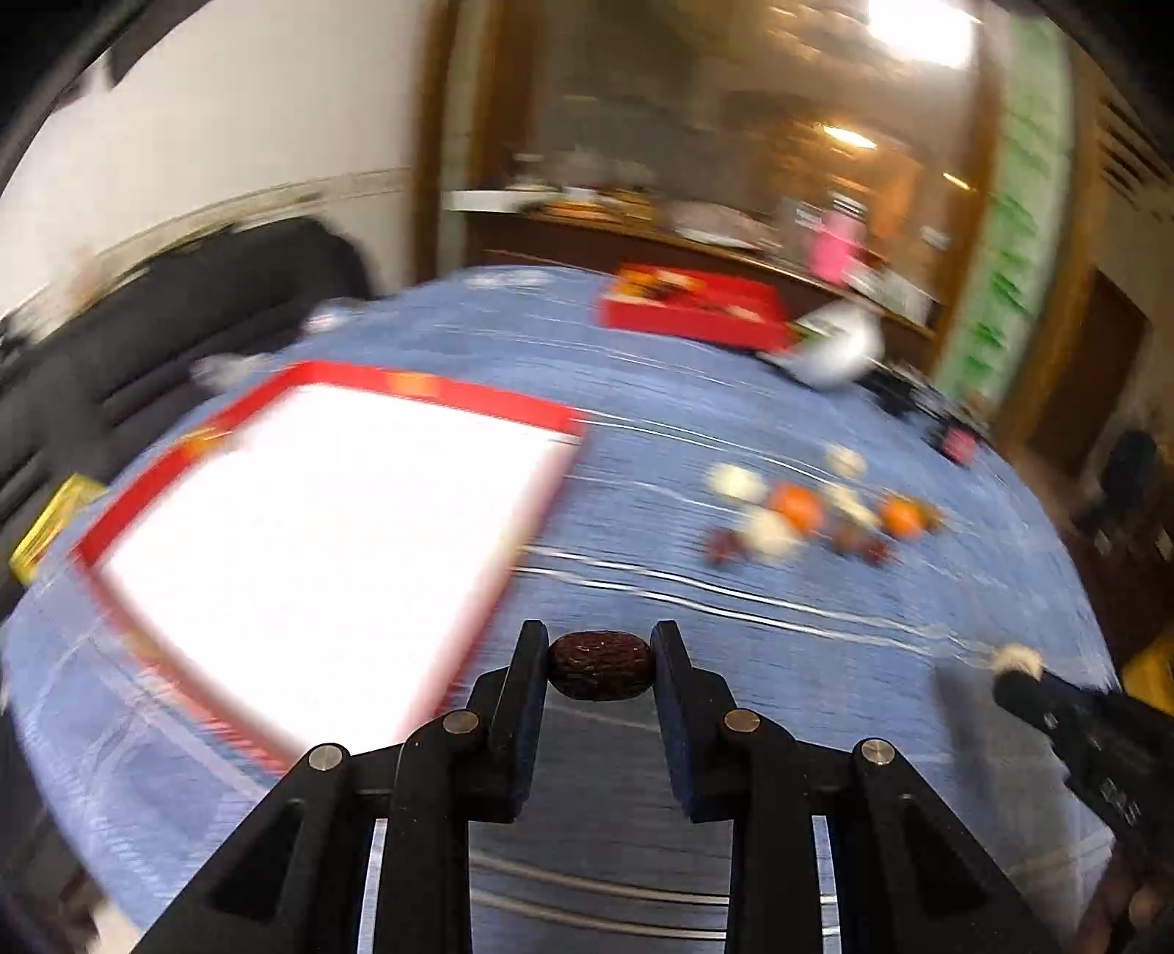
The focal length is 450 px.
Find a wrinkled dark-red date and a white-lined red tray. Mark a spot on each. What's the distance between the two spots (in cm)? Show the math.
Wrinkled dark-red date: pixel (601, 666), depth ≈ 10.7 cm
White-lined red tray: pixel (323, 544), depth ≈ 21.1 cm
Offset across the image ≈ 14.6 cm
Depth offset = 21.1 - 10.7 = 10.4 cm
Total distance = √(offset across the image² + depth offset²) = √(14.6² + 10.4²) = 17.9 cm
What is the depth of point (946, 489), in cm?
34.7
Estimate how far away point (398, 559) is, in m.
0.212
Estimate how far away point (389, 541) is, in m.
0.220
